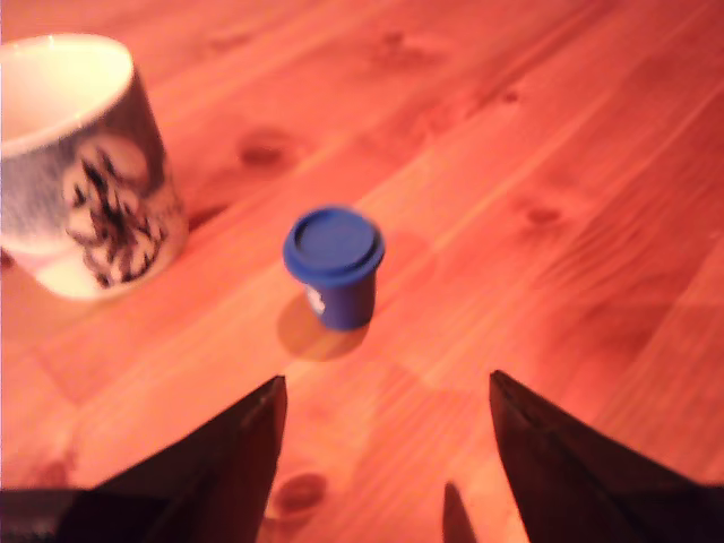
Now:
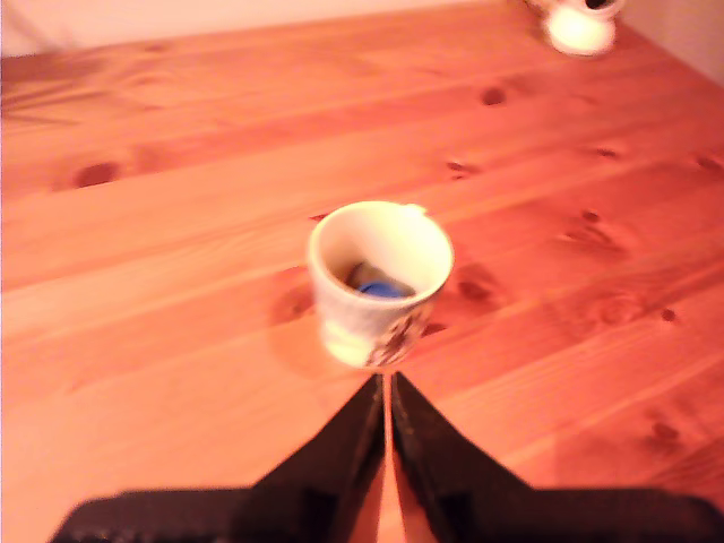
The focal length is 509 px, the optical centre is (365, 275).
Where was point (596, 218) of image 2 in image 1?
[401, 38]
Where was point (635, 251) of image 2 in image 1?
[455, 51]
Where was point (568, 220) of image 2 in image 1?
[369, 47]
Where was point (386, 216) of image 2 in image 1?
[42, 62]
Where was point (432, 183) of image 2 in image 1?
[191, 65]
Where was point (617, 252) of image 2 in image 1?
[434, 60]
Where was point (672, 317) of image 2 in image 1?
[516, 97]
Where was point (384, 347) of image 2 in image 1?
[98, 244]
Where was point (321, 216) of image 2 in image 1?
hidden
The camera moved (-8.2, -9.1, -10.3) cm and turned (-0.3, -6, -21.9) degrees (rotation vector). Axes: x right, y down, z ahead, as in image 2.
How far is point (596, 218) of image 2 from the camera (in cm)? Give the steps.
Same point in image 1: (401, 38)
Lens distortion: small
With the camera's turn undone = (401, 38) rotated by (0.3, 6, 21.9) degrees = (543, 71)
Shift in y = 71 - 218 = -147 px
Pixels from centre = 71 - 275 = -204 px
Depth = (focal length · move down - pixels from centre · move ahead) / shift = (509 · (-9.1) - (-204) · (-10.3)) / (-147) = (-4631.9 - 2101.2) / (-147) = -6733.1 / (-147) = 45.8 cm
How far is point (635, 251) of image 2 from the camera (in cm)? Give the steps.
Same point in image 1: (455, 51)
Lens distortion: small
With the camera's turn undone = (455, 51) rotated by (0.3, 6, 21.9) degrees = (592, 102)
Shift in y = 102 - 251 = -149 px
Pixels from centre = 102 - 275 = -173 px
Depth = (focal length · move down - pixels from centre · move ahead) / shift = (509 · (-9.1) - (-173) · (-10.3)) / (-149) = (-4631.9 - 1781.9) / (-149) = -6413.8 / (-149) = 43.0 cm
